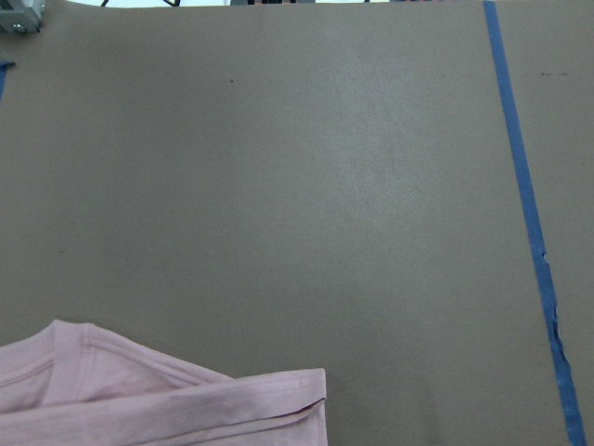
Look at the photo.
- What's the as-the-crow-flies distance from pixel (241, 40) to pixel (10, 221) (cm)? Format: JSON
- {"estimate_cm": 22.2}
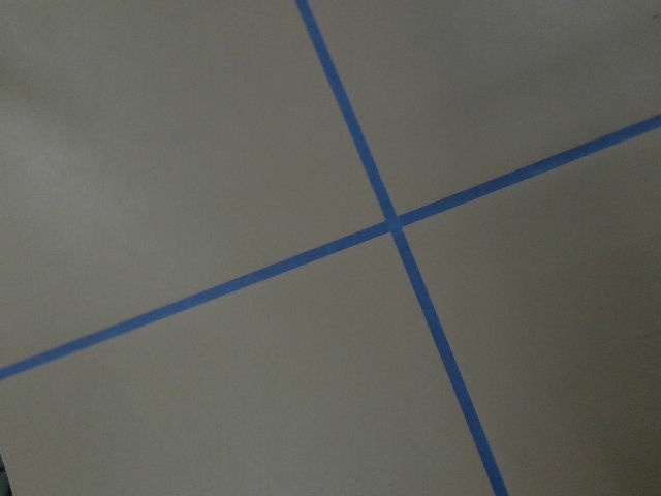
- What's the as-the-crow-flies distance from pixel (42, 471) to pixel (511, 358) (cm)? Format: JSON
- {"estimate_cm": 41.5}
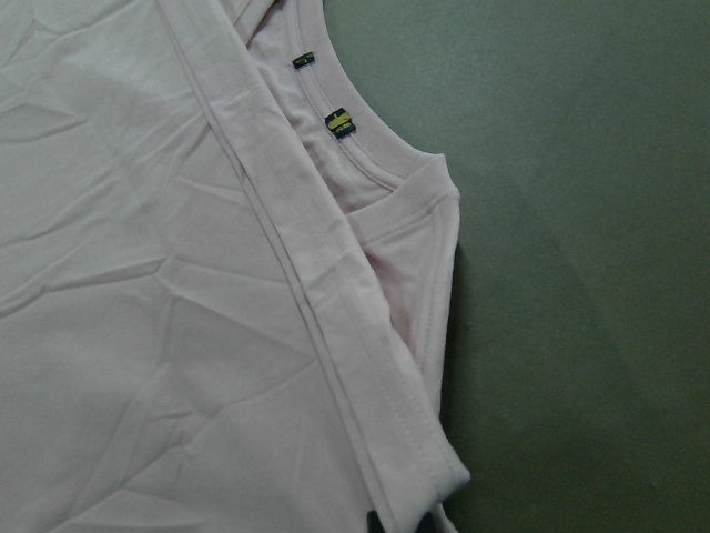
- What's the as-the-crow-flies distance from pixel (29, 104) to pixel (73, 319) (cm)? Format: JSON
- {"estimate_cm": 15.9}
